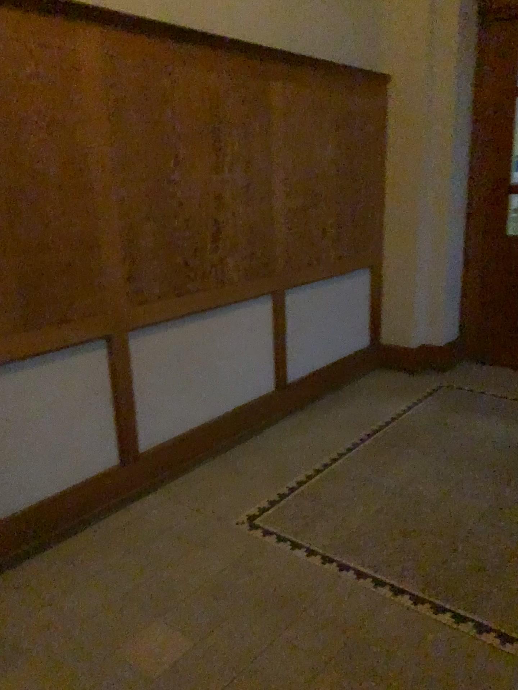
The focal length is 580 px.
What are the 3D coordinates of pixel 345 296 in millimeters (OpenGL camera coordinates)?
(653, 306, -4309)

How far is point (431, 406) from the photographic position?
3.97m

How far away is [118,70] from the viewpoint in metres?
2.51

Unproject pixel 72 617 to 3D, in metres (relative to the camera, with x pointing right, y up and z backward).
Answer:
(-0.68, -1.03, -2.12)

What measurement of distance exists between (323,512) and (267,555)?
422mm

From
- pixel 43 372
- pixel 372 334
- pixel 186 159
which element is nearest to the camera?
pixel 43 372

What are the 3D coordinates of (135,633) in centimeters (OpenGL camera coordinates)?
(-43, -104, -203)

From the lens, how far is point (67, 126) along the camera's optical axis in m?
2.36

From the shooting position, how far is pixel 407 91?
424 centimetres

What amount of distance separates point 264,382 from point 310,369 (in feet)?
1.66

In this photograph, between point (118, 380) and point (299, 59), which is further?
point (299, 59)

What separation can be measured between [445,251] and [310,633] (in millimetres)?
3388

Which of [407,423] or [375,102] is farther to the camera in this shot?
[375,102]

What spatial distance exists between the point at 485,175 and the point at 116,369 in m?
3.30

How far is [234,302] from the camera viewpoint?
11.0 ft

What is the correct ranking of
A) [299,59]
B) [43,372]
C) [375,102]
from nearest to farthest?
1. [43,372]
2. [299,59]
3. [375,102]

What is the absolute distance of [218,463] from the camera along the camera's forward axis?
326 centimetres

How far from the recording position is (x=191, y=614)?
83.2 inches

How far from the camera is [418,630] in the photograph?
2.01 meters

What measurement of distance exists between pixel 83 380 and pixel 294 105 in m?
2.08

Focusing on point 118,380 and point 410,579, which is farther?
point 118,380

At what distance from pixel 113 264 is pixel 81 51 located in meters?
0.88

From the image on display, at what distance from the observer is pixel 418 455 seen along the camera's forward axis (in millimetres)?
3287
